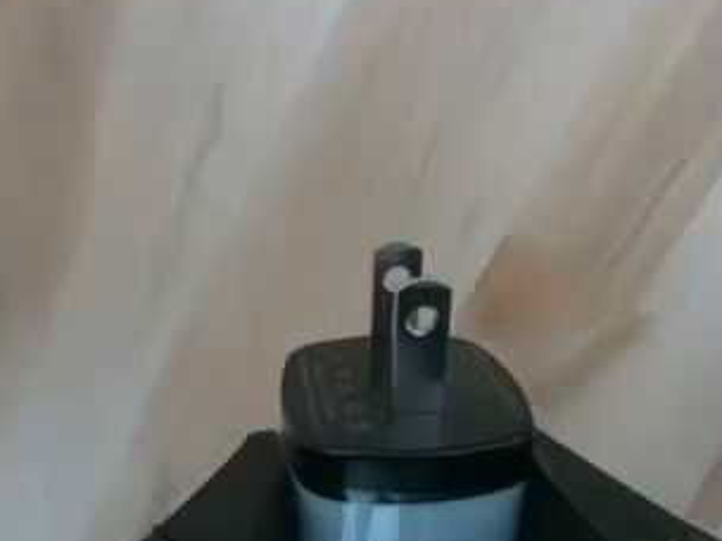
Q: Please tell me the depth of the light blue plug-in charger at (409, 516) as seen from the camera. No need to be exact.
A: Roughly 3 inches.
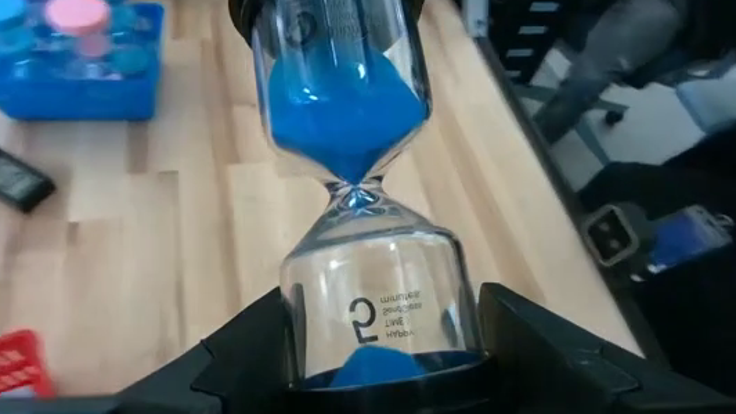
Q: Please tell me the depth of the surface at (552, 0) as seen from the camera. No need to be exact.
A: Roughly 27 inches.
